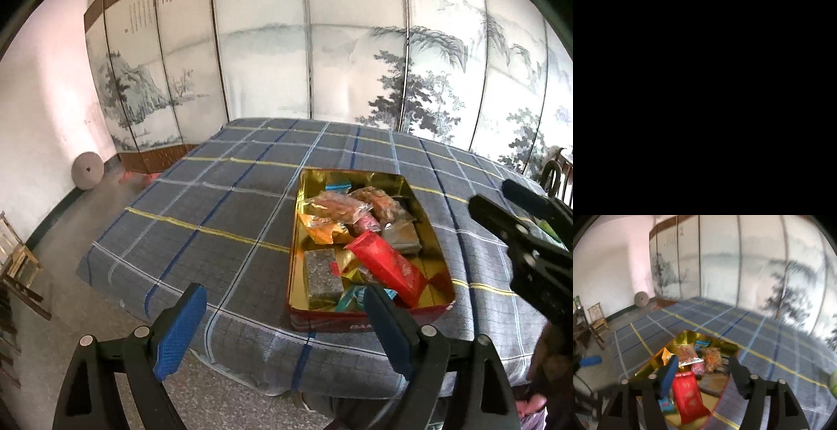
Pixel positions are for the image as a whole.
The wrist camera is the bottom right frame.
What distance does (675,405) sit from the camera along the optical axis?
148mm

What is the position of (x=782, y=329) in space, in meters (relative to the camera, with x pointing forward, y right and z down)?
(0.393, 0.393, 0.001)

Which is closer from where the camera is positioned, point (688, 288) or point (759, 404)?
point (759, 404)

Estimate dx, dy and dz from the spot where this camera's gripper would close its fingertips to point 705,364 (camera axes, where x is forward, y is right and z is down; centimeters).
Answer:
(10.0, 0.3, 4.5)

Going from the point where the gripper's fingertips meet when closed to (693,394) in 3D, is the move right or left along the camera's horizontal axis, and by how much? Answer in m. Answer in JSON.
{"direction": "left", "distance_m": 0.020}

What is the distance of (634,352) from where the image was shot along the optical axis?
0.937ft

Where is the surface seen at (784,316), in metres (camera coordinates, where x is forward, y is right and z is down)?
(0.750, 0.791, -0.129)

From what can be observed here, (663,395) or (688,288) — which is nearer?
(663,395)

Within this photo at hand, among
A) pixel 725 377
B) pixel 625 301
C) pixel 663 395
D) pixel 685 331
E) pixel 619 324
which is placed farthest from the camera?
pixel 625 301

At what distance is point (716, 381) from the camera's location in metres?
0.197

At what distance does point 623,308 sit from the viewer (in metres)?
2.163

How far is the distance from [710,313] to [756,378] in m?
0.463

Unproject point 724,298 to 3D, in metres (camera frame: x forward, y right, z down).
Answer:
(1.147, 0.256, -0.367)

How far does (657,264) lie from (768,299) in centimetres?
191.1

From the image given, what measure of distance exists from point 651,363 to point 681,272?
1509mm

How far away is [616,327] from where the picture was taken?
1664 mm

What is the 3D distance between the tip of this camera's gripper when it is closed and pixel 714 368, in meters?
0.101

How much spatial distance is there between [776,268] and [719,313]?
0.740 m

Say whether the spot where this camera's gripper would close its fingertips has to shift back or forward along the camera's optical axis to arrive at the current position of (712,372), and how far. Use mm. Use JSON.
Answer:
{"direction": "forward", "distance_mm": 82}

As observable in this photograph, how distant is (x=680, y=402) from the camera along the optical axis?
14.5 centimetres

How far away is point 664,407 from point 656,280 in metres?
2.212

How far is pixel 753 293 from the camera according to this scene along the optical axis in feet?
2.966

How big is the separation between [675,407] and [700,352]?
0.155m

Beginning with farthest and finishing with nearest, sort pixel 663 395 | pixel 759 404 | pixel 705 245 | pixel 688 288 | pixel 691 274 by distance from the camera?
pixel 688 288
pixel 691 274
pixel 705 245
pixel 663 395
pixel 759 404

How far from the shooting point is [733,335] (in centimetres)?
36.8

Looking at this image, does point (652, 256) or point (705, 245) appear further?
point (652, 256)

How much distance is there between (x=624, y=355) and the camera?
10.48 inches
